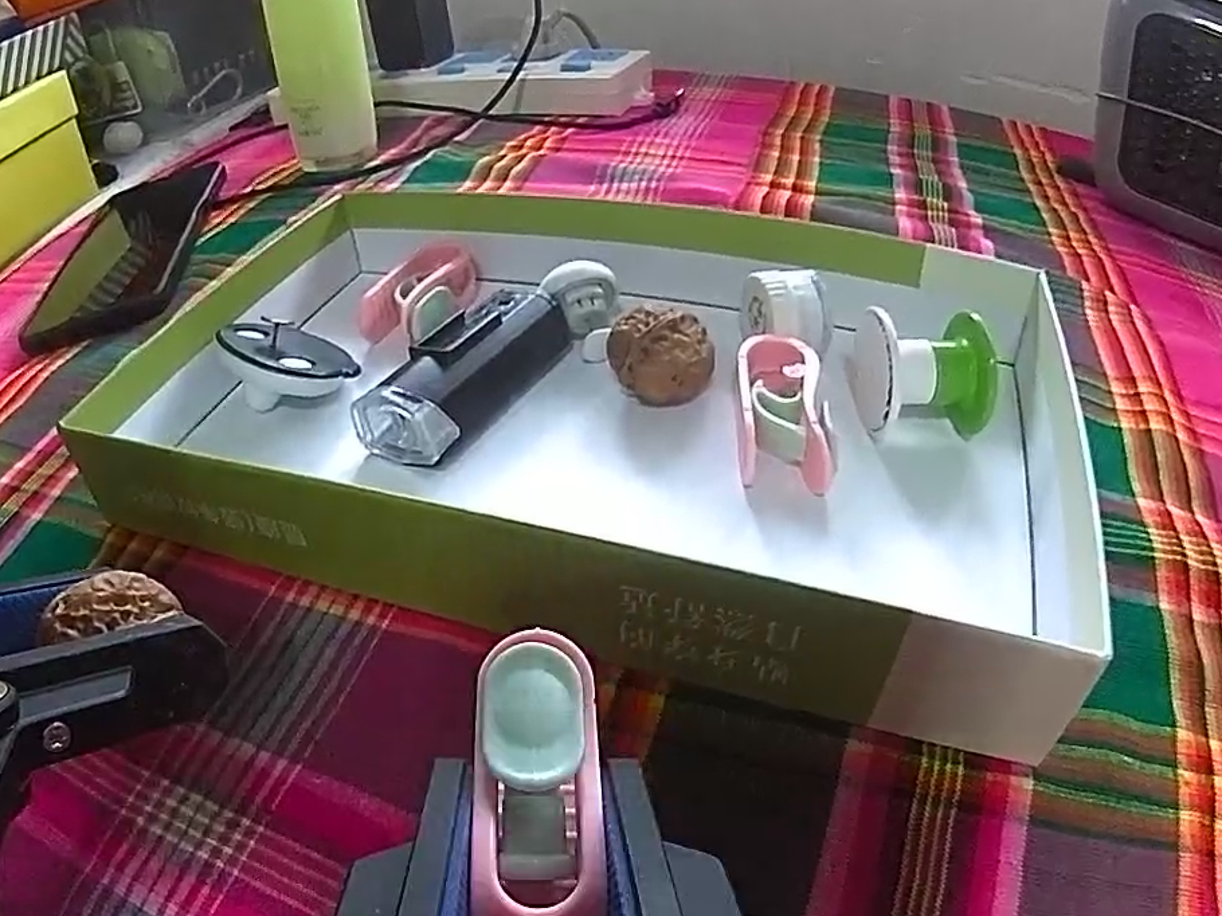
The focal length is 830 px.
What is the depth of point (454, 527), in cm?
15.4
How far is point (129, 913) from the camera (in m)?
0.141
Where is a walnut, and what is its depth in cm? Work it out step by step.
Location: (662, 353)
Edge pixels: (608, 350), (714, 363)
Size in pixels = √((714 - 608)² + (363 - 350)²) = 107 px
Actual size ≈ 2.9 cm
Distance from the camera = focal length · actual size / size in pixels = 830 · 2.9 / 107 = 22.5 cm
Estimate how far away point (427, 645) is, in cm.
17.8
